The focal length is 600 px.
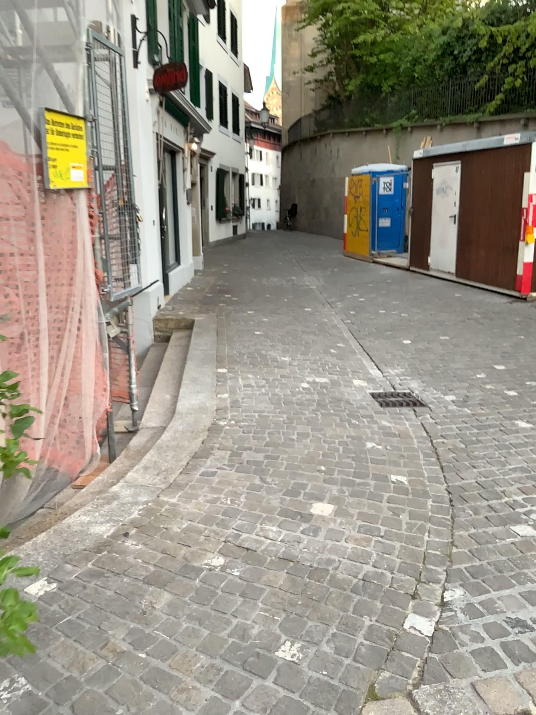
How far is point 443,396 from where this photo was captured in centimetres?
481

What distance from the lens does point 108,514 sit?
9.74 feet

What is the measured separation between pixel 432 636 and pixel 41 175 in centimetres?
293

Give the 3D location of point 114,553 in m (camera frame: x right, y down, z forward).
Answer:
(-0.68, 0.87, 2.62)

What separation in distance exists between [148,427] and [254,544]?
6.22 ft

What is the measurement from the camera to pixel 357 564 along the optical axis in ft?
8.50

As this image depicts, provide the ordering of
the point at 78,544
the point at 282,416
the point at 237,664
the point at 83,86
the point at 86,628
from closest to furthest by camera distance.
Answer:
the point at 237,664, the point at 86,628, the point at 78,544, the point at 83,86, the point at 282,416

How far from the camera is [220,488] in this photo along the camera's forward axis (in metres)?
3.23

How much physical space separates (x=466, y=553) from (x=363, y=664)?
88 centimetres

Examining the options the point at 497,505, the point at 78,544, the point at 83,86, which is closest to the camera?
the point at 78,544

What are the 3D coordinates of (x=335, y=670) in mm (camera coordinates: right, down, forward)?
(222, 1060, 2010)

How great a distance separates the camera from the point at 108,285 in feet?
13.4

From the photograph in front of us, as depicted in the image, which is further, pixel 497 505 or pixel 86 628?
pixel 497 505

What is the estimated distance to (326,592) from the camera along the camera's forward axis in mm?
2404

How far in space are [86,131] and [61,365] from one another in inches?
56.3

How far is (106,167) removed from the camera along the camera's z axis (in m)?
4.02

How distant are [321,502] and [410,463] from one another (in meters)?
0.79

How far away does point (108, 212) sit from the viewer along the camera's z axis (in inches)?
161

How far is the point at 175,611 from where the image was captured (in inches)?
89.6

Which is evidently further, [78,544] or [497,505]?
[497,505]

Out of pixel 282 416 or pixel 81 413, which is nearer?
pixel 81 413

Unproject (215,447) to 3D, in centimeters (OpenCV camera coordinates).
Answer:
(-34, 58, 378)

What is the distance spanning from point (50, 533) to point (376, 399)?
2.75 m
